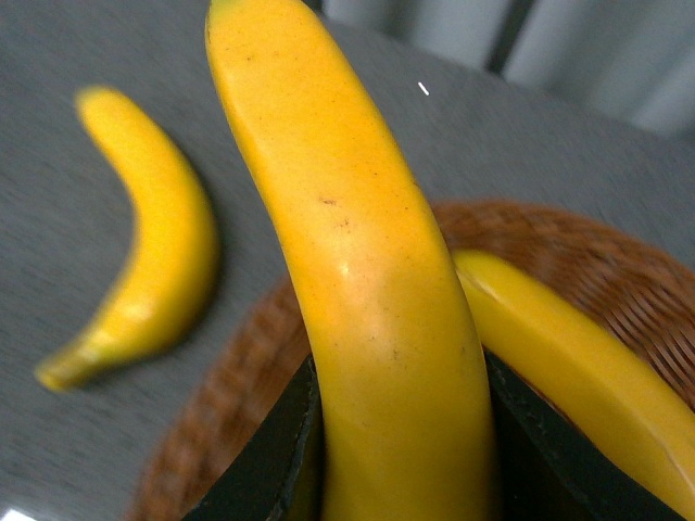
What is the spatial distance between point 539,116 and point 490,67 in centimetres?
6.8

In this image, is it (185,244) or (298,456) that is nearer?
(298,456)

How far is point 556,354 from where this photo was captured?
202mm

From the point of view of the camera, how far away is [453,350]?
78 mm

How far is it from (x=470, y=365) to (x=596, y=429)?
0.525 ft

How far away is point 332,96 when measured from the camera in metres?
0.091

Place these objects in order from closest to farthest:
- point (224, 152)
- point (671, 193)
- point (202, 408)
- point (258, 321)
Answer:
point (202, 408) → point (258, 321) → point (224, 152) → point (671, 193)

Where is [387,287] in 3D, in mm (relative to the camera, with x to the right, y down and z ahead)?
(7, 4, 78)

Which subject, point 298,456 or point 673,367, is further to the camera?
point 673,367

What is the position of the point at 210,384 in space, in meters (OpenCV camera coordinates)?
(-0.054, 0.047, 0.169)

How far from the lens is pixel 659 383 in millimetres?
197

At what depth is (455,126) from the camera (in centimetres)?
34.8

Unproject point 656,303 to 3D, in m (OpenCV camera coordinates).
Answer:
(0.153, 0.019, 0.212)

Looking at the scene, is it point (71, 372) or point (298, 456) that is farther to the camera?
point (71, 372)

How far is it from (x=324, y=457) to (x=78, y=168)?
0.294m

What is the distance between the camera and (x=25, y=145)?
0.297m

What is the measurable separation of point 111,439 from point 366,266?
0.197m

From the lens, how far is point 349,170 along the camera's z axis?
84 mm

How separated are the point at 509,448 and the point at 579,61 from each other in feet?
1.276

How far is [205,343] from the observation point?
0.777 feet

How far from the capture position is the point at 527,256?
222 mm

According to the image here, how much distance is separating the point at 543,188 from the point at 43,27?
0.431 meters

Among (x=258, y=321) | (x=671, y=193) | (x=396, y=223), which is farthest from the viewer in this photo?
(x=671, y=193)
